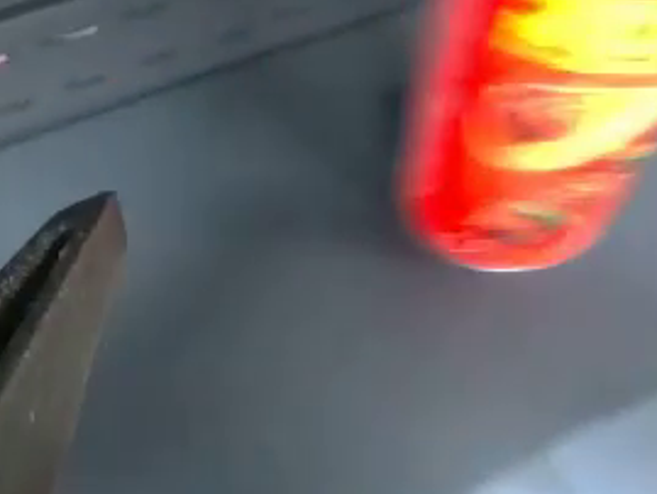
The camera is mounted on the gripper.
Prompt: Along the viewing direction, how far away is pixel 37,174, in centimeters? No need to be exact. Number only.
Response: 27

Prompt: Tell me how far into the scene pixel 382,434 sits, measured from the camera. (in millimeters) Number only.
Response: 234

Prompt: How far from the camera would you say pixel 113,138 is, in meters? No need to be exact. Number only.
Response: 0.28

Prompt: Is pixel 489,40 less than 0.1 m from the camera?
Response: no

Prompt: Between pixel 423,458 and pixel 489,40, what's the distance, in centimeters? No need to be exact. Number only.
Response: 12

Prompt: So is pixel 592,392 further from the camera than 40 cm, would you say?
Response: no

